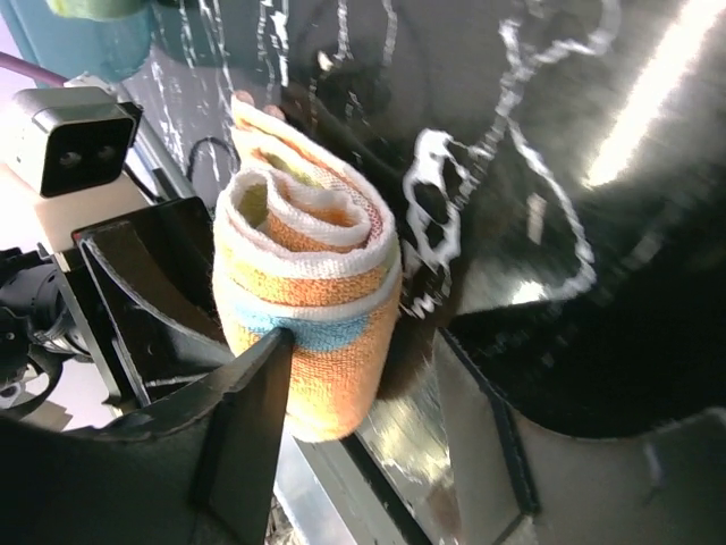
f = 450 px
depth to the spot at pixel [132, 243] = 20.6 centimeters
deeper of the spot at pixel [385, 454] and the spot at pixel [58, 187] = the spot at pixel [385, 454]
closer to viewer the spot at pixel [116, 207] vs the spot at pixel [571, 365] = the spot at pixel [571, 365]
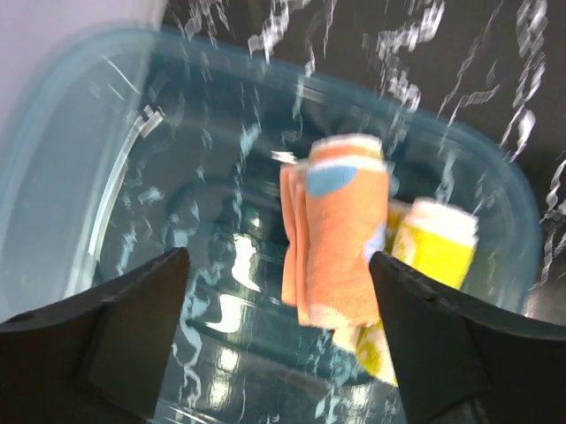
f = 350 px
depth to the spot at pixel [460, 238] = 23.5 centimeters
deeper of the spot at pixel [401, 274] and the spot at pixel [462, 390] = the spot at pixel [401, 274]
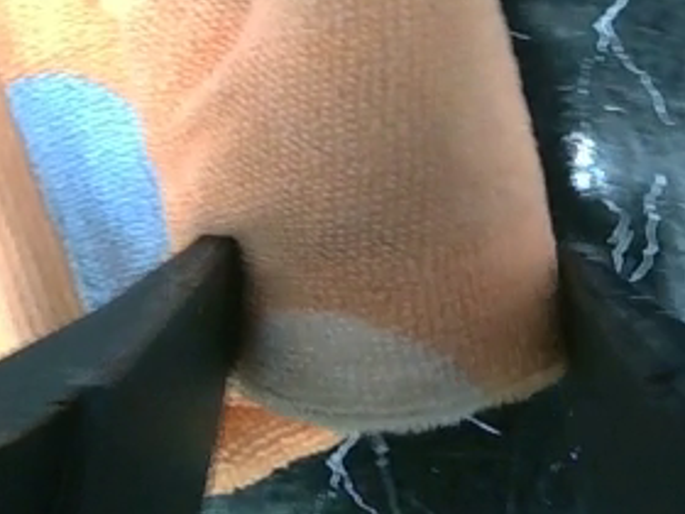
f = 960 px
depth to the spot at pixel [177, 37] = 13.8 centimeters
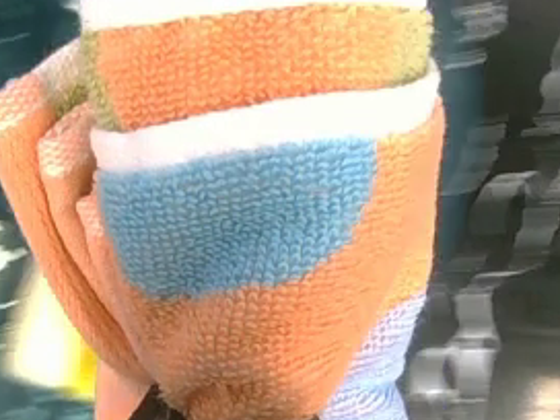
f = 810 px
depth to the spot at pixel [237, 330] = 10.8 centimeters
